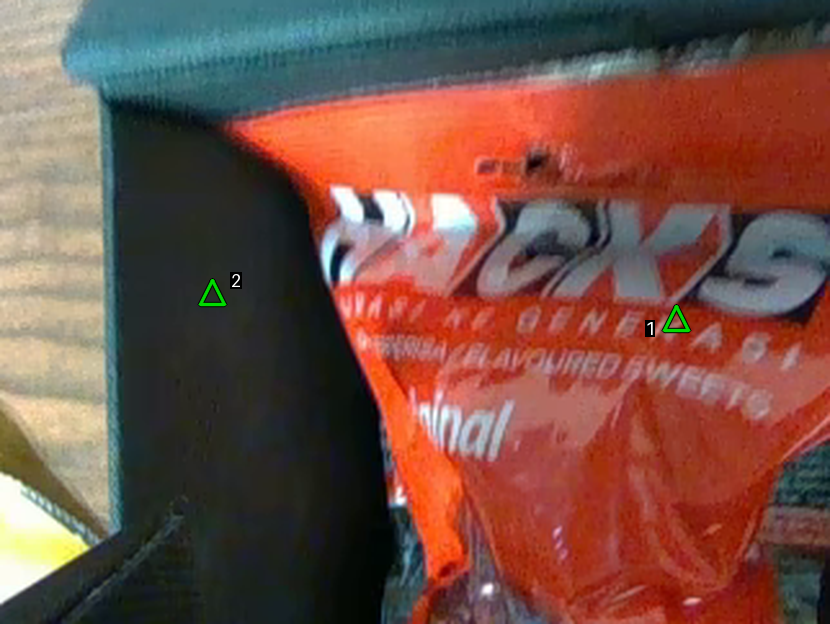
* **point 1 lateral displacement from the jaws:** Right 25mm.
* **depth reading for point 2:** 138mm.
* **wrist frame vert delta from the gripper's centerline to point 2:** Up 8mm.
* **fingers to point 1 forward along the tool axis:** 29mm.
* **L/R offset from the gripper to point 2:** Left 47mm.
